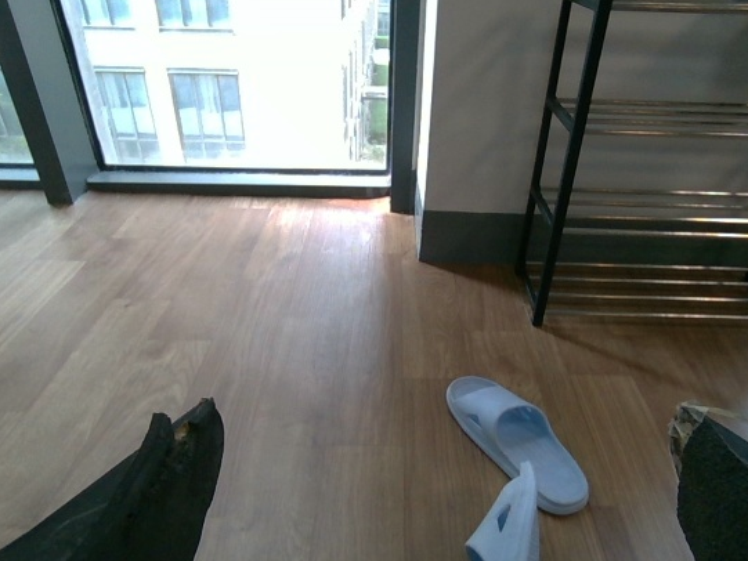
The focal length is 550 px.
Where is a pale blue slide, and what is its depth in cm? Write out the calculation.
Location: (510, 430)
Endpoints: (460, 378), (584, 504)
Span in pixels = √((584 − 460)² + (504 − 378)²) = 177 px
True span ≈ 24.1 cm
Depth = focal length × true span / span in pixels = 550 × 24.1 / 177 = 74.9 cm
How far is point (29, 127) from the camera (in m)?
1.347
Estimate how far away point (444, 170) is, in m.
1.075
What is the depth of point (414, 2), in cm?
111.8
